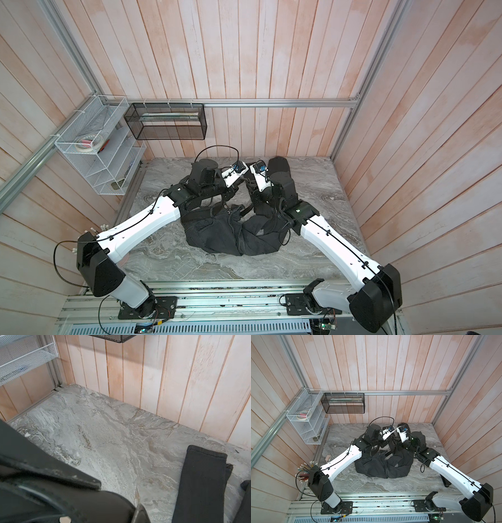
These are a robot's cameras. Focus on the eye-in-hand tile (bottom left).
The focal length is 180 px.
Query: Which one is closer to the lens, the spot at [241, 462] or the spot at [136, 384], in this image?
(A) the spot at [241, 462] (B) the spot at [136, 384]
Result: (A) the spot at [241, 462]
Query: When you look at this photo, can you tell me which of the two, the spot at [245, 379] or the spot at [191, 376], is positioned farther away from the camera that took it?
(A) the spot at [191, 376] (B) the spot at [245, 379]
Result: (A) the spot at [191, 376]
Query: how far away is the spot at [125, 386] from the camera in this shot
(A) 0.657 m (B) 1.267 m (C) 0.341 m (D) 2.443 m
Result: (A) 0.657 m
Query: what depth is the spot at [205, 418] at
(A) 0.531 m (B) 0.372 m (C) 0.261 m
Result: (A) 0.531 m
